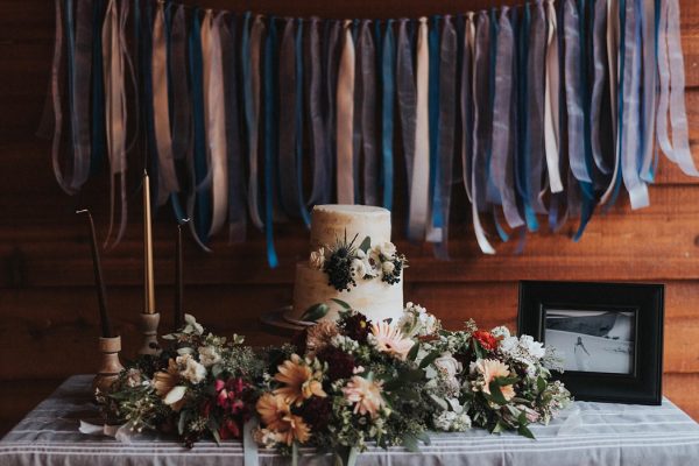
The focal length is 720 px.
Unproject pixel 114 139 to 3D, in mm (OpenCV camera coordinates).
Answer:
(-454, -181, 1394)

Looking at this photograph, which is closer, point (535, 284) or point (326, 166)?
point (535, 284)

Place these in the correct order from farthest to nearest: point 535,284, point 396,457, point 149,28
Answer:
point 149,28
point 535,284
point 396,457

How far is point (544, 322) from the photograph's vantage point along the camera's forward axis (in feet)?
3.76

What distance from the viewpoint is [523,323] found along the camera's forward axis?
115 cm

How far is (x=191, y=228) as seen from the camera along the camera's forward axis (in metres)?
1.45

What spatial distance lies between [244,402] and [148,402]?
133 millimetres

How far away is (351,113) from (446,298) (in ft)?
1.47

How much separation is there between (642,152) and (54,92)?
1156 millimetres

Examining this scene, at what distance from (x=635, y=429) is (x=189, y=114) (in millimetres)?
964

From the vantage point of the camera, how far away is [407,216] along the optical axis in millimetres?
1480

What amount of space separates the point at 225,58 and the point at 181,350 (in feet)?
2.10

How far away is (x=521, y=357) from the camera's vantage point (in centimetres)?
107

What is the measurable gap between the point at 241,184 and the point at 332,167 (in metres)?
0.19

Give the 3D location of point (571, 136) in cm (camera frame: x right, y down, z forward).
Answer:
(44, -19, 142)

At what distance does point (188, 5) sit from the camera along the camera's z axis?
1435 mm

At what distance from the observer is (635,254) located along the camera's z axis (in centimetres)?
153

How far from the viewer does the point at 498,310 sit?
1.56m

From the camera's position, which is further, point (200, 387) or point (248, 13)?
point (248, 13)

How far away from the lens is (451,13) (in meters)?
1.46

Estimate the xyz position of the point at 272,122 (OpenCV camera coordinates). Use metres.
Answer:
(-0.15, -0.22, 1.44)

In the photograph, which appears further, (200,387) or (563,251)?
(563,251)

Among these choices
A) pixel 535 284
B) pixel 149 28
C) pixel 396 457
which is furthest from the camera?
pixel 149 28
